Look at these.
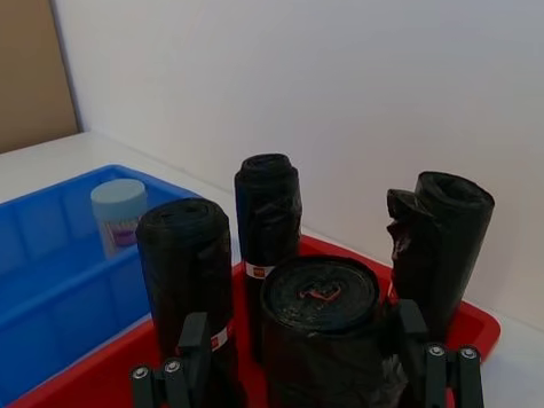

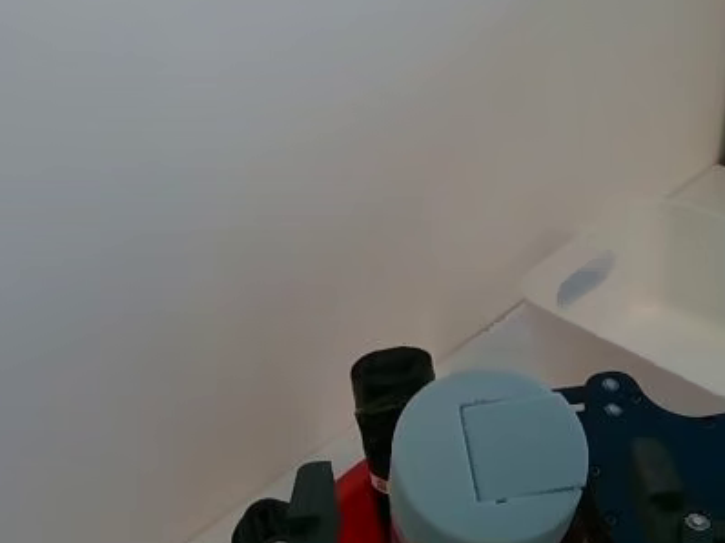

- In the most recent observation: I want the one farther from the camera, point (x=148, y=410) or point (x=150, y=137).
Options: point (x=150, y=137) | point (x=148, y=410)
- point (x=148, y=410)
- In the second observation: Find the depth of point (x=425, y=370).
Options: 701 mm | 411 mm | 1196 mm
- 411 mm
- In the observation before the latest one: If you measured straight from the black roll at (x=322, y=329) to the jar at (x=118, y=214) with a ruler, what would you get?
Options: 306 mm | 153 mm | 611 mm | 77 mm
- 306 mm
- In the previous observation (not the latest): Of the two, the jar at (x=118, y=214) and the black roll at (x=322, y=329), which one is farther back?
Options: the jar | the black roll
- the jar
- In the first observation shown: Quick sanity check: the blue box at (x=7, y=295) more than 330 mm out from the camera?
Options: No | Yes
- Yes
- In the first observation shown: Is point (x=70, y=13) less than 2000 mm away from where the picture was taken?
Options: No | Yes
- Yes
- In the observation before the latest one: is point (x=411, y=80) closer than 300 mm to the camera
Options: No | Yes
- No
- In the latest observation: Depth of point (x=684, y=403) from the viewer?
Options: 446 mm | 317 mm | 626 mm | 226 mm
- 446 mm
